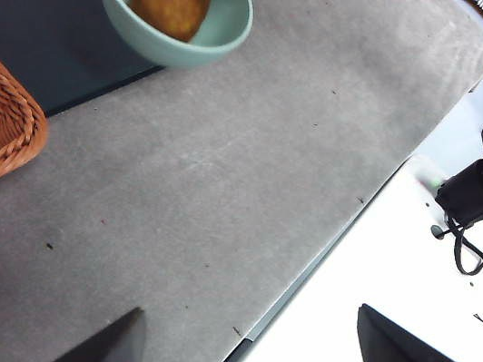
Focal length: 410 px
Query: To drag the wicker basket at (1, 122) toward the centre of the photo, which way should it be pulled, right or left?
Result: right
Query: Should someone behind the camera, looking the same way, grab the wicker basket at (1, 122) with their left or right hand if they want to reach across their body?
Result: right
